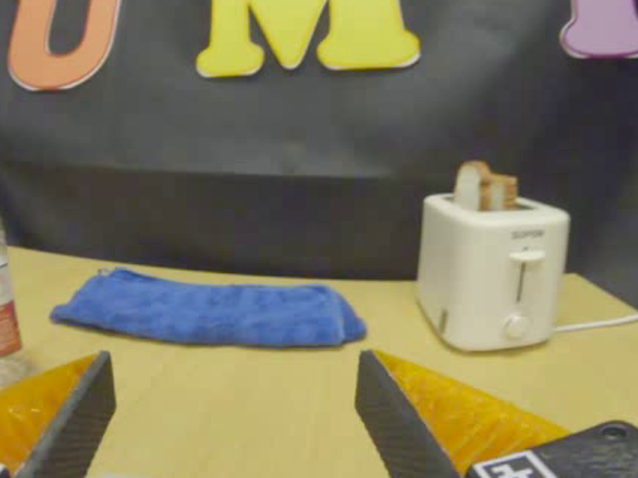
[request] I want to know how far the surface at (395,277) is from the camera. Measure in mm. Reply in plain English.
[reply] The estimated depth of the surface at (395,277) from the camera is 711 millimeters.
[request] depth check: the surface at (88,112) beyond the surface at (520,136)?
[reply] yes
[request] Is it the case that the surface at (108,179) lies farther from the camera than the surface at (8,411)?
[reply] yes
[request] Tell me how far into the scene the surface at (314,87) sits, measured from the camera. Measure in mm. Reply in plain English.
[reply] The estimated depth of the surface at (314,87) from the camera is 653 millimeters.
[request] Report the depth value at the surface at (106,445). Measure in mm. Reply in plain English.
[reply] Measured from the camera, the surface at (106,445) is 300 millimeters away.
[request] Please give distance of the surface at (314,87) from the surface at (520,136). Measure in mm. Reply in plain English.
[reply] The distance from the surface at (314,87) to the surface at (520,136) is 307 millimeters.
